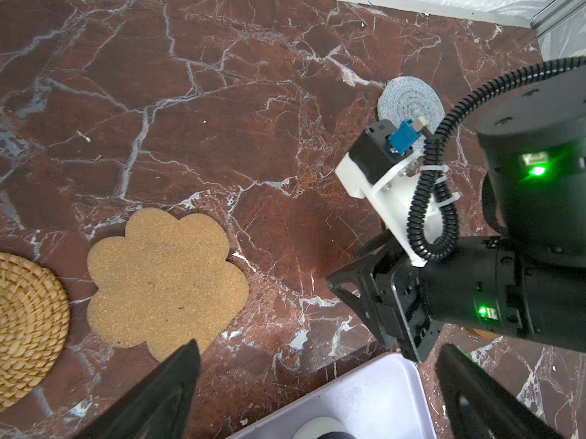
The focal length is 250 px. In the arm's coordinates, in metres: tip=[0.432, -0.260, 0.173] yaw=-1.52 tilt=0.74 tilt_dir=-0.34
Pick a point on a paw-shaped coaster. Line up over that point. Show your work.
Paw-shaped coaster: pixel (165, 279)
Spot straight below the gripper: (259, 306)
Offset right in the image ~ -0.081 m
Offset up in the image ~ 0.024 m
Image right, in the arm's axes = (cos(yaw), sin(yaw)) = (cos(-1.52), sin(-1.52)) = (0.051, -0.999)
Image up, in the arm's axes = (-sin(yaw), cos(yaw)) = (0.999, 0.051)
Move = offset right * image right + offset up * image up = -0.081 * (0.051, -0.999) + 0.024 * (0.999, 0.051) = (0.020, 0.082) m
Target = tip + move = (0.432, -0.260) + (0.020, 0.082) = (0.452, -0.178) m
Distance to move = sqrt(0.020**2 + 0.082**2) = 0.084 m
Lined up to begin with (within 0.02 m)? 0.084 >= 0.02, so no
